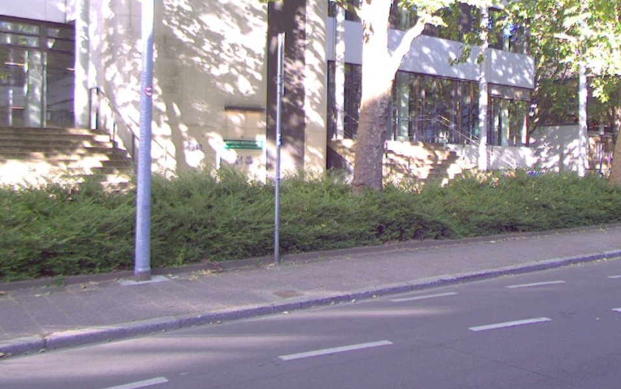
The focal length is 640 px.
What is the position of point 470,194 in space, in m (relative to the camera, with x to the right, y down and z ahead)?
(3.38, 0.00, 13.27)

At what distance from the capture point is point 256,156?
60.8ft

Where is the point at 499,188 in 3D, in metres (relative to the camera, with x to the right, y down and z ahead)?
(4.40, -0.14, 14.66)

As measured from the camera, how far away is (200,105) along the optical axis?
1750cm

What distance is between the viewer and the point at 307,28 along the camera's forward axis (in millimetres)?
19326

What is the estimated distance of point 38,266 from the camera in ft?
26.4

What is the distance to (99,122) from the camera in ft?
57.2

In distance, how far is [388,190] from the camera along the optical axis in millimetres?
11604

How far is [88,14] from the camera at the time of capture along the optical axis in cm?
1671

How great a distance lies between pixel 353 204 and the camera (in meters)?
10.9

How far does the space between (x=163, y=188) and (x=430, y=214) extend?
466 cm

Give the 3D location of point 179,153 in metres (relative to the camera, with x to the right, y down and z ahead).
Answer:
(-3.40, -1.05, 17.21)

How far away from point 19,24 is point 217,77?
321 inches

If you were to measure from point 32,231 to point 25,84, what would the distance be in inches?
559

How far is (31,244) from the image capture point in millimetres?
7813

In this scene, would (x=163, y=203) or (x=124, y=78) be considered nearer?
(x=163, y=203)

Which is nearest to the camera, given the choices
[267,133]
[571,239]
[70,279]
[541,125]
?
[70,279]

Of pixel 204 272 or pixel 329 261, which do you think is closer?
pixel 204 272

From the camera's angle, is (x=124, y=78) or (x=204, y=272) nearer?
(x=204, y=272)

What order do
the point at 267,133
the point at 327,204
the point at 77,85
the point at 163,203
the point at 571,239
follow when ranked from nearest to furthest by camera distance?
the point at 163,203 → the point at 327,204 → the point at 571,239 → the point at 77,85 → the point at 267,133

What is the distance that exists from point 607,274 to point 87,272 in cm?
711

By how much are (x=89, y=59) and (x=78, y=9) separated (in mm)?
1689

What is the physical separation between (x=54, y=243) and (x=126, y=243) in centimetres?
88
